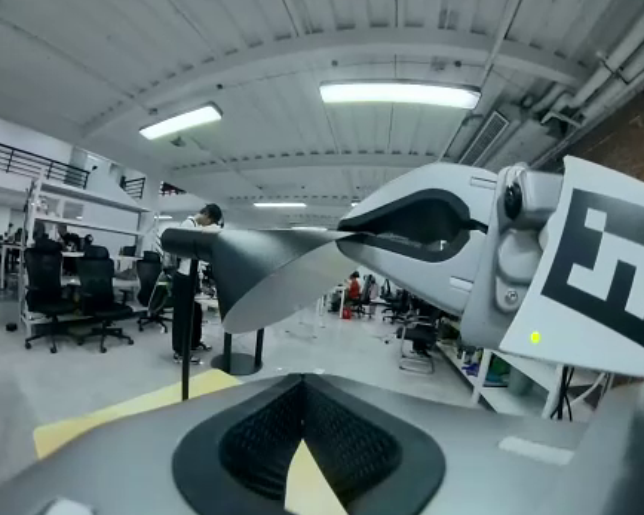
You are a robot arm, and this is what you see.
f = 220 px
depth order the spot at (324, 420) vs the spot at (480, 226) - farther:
The spot at (480, 226).
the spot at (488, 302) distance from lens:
0.109 metres.
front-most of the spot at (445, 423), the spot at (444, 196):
The spot at (445, 423).
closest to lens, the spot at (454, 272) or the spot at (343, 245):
The spot at (454, 272).
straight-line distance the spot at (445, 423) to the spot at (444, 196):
0.121 metres.
